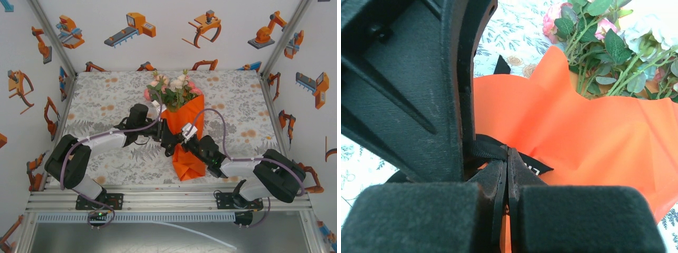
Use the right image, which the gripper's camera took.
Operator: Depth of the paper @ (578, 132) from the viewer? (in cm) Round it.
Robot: 23
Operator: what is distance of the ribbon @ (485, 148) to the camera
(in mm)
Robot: 122
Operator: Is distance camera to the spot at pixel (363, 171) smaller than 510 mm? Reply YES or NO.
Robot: YES
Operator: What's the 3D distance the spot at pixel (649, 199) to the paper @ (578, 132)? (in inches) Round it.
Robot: 4
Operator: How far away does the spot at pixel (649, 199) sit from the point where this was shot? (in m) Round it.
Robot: 0.19
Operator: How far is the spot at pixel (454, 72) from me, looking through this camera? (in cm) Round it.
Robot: 9
